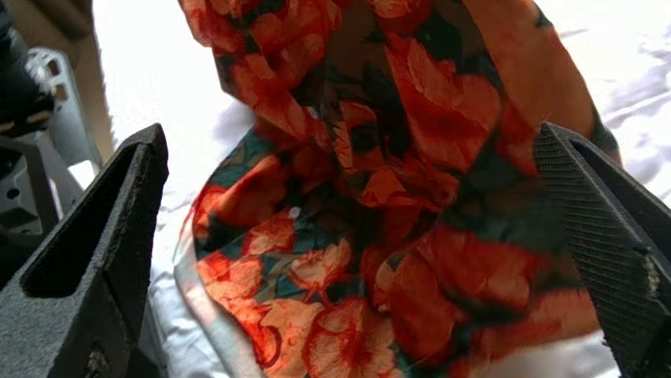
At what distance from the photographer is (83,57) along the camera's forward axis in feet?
4.91

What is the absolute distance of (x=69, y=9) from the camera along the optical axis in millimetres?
1442

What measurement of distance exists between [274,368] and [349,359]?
0.07 metres

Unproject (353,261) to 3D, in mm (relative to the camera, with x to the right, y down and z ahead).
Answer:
(17, 75, 530)

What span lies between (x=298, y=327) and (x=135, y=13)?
20.71 inches

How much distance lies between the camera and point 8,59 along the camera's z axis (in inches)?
23.22

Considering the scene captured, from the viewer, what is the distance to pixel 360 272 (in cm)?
51.7

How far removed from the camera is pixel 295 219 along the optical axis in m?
0.55

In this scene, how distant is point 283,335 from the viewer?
1.650 feet

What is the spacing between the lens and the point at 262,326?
1.670 feet

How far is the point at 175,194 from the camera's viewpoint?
1.933 ft

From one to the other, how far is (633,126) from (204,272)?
1.564 feet

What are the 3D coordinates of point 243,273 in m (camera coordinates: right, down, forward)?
(-0.099, 0.089, 0.534)

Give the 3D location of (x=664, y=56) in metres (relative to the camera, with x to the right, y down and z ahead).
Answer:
(0.358, -0.145, 0.553)

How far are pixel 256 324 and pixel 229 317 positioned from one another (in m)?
0.03

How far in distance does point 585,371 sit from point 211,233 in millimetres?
384

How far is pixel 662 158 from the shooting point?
1.682 feet

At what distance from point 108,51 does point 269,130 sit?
32.2 cm
